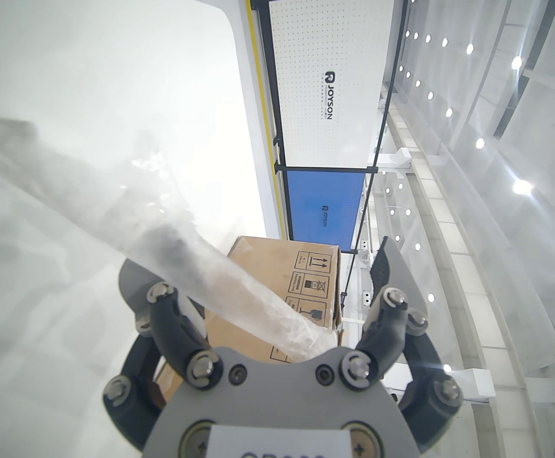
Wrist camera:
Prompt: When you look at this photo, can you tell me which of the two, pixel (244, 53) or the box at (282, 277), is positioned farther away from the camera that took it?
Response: pixel (244, 53)

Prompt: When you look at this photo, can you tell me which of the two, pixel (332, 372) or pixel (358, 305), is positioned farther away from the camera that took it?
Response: pixel (358, 305)

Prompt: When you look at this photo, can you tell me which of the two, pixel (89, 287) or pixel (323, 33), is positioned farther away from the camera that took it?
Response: pixel (323, 33)

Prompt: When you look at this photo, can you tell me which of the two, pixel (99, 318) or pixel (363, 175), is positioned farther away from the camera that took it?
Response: pixel (363, 175)

